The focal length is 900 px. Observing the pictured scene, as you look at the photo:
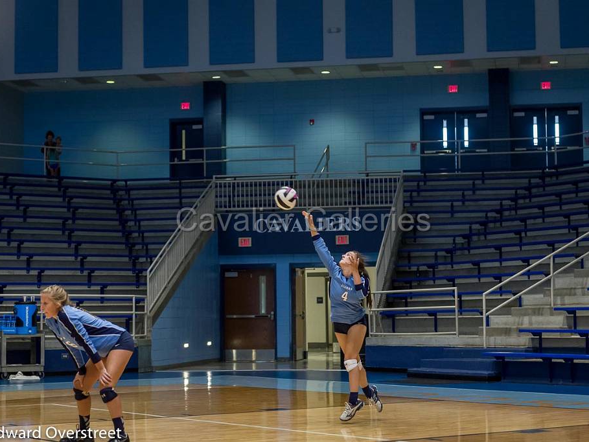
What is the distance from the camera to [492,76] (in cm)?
2705

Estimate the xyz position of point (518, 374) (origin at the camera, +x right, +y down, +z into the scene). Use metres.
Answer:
(3.77, 2.59, 15.08)

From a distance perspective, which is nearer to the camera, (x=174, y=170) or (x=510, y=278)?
(x=510, y=278)

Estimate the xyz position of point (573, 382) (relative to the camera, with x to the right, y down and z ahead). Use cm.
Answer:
(443, 256, 1423)

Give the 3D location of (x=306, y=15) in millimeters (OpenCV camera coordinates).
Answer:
(370, -6156, 26998)

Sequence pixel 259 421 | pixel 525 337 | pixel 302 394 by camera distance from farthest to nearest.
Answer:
pixel 525 337 → pixel 302 394 → pixel 259 421

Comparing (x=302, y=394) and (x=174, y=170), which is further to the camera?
(x=174, y=170)

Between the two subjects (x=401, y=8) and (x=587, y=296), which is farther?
(x=401, y=8)

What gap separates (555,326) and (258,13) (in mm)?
14759

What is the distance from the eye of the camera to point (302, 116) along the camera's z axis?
2820 centimetres

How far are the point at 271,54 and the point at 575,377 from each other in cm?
1554

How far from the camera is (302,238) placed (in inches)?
931

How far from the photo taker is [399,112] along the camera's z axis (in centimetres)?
2778

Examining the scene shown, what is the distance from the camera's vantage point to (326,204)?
23.9m

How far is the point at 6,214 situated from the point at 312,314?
10.4m

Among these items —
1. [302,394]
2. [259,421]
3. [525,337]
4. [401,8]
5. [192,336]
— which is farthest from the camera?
[401,8]

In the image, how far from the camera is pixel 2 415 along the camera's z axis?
35.7 feet

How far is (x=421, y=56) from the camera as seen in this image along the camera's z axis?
85.8 feet

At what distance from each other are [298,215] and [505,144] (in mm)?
7269

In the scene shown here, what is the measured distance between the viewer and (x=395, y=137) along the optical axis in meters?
27.6

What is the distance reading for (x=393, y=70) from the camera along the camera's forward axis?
27.2m

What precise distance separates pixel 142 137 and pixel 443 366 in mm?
15846

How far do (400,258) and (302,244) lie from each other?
279 cm
